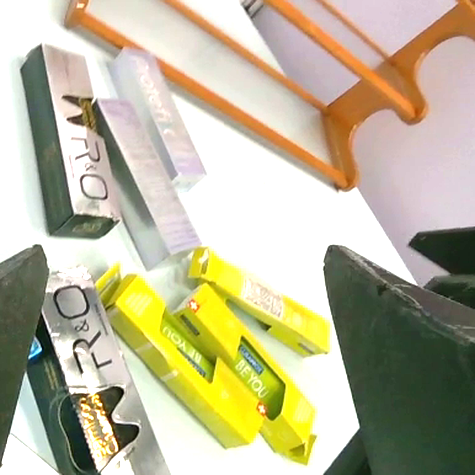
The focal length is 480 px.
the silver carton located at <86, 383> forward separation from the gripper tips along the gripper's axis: 24 mm
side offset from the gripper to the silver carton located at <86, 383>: left: 64 mm
